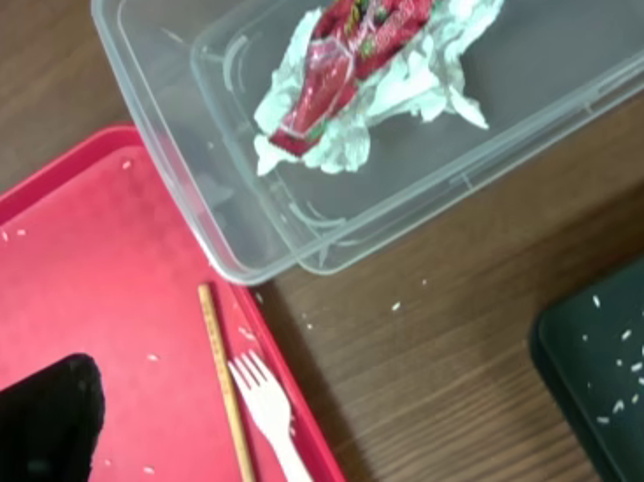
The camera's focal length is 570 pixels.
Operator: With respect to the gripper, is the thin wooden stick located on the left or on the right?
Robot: That's left.
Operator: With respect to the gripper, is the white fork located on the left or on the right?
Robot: That's left.
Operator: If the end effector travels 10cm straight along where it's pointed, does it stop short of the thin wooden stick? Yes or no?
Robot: Yes
